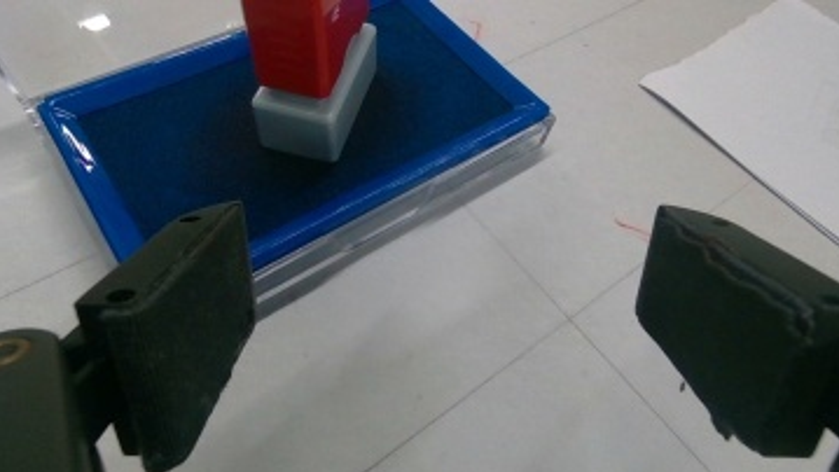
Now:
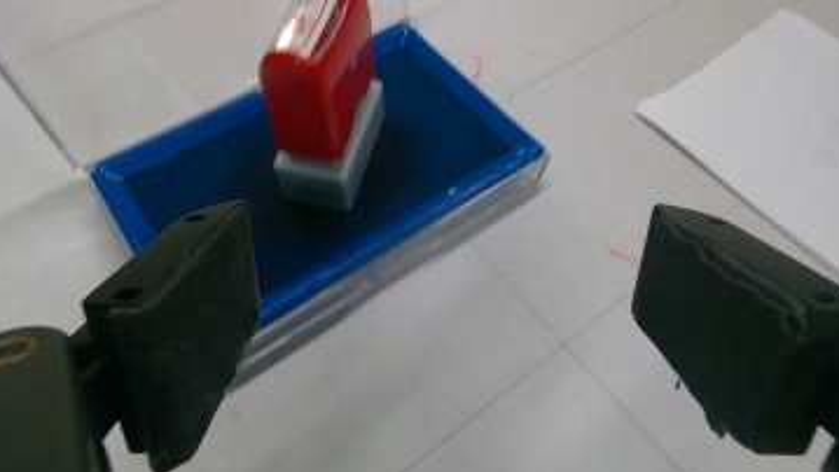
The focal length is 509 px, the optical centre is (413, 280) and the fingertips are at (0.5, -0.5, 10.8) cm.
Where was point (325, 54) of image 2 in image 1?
out of view
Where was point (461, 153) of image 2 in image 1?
[460, 109]
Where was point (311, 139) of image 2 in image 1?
[298, 73]
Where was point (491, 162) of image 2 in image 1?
[492, 120]
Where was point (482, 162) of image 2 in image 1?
[482, 120]
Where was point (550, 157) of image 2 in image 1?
[554, 120]
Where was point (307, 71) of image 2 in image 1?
out of view
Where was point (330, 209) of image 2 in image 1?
[314, 158]
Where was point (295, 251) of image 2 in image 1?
[272, 203]
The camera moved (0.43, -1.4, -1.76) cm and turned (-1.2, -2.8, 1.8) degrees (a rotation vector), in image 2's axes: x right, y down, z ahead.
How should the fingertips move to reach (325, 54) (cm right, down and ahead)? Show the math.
In image 1: out of view, so can't triangulate
Depth by eye ≈ 12.6 cm
Right of the camera = (x - centre x) × depth / focal length = (325 - 413) × 12.6 / 509 = -2.2 cm
Down from the camera = (y - centre y) × depth / focal length = (54 - 280) × 12.6 / 509 = -5.6 cm
Offset = (right, down, depth) - fingertips = (-2.2, -5.6, 12.6) - (0.5, -0.5, 10.8) = (-2.7, -5.1, 1.8) cm
Between the fingers? no
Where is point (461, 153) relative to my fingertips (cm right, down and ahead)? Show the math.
In image 1: (460, 109)
Lens distortion: small
With the camera's turn undone = (460, 109) rotated by (1.2, 2.8, -1.8) degrees = (480, 94)
Disparity in y = 94 - 153 = -59 px
Pixels from centre = 94 - 280 = -186 px
Depth = (focal length × move down - pixels from centre × move ahead) / disparity = (509 × (-1.4) - (-186) × (-1.76)) / (-59) = (-712.6 - 327.36) / (-59) = -1039.96 / (-59) = 17.6 cm
Right of the camera = (x - centre x) × depth / focal length = (461 - 413) × 17.6 / 509 = 1.7 cm
Down from the camera = (y - centre y) × depth / focal length = (153 - 280) × 17.6 / 509 = -4.4 cm
Offset = (right, down, depth) - fingertips = (1.7, -4.4, 17.6) - (0.5, -0.5, 10.8) = (1.2, -3.9, 6.8) cm
Between the fingers? no
